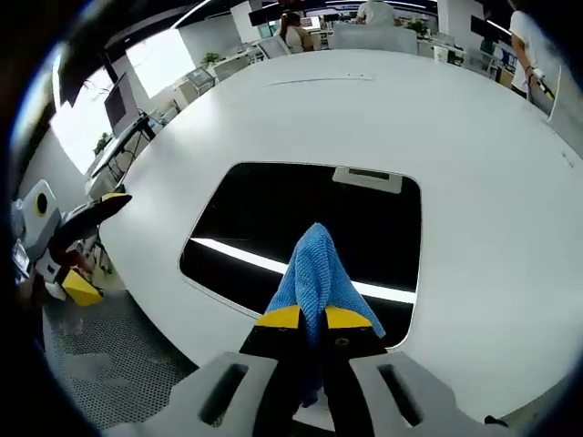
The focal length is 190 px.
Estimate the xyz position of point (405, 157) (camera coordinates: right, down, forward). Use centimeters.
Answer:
(12.0, -7.4, 19.0)

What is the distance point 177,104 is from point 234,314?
4.90 m

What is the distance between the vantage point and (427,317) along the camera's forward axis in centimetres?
10.5

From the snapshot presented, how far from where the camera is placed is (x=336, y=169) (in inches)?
7.69

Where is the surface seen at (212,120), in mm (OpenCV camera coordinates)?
(-220, -250, 389)

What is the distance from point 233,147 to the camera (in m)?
0.28

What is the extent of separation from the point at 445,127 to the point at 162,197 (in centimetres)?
47.6

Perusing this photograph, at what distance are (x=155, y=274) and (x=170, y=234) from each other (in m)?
0.06

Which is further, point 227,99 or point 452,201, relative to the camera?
point 227,99

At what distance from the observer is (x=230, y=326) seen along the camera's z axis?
0.440 feet

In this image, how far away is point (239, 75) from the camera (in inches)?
28.87

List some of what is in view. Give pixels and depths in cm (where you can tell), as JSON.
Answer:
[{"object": "mirror", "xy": [273, 214]}, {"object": "table", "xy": [474, 146]}, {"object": "blue cloth", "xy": [314, 273], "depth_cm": 10.3}]

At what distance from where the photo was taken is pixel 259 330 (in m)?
0.08

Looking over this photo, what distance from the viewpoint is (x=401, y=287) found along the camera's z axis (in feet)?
0.39

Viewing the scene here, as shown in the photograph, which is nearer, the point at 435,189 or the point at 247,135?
the point at 435,189

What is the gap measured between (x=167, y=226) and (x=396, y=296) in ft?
0.91

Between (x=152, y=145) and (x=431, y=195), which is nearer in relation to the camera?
(x=431, y=195)

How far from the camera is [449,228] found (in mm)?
136
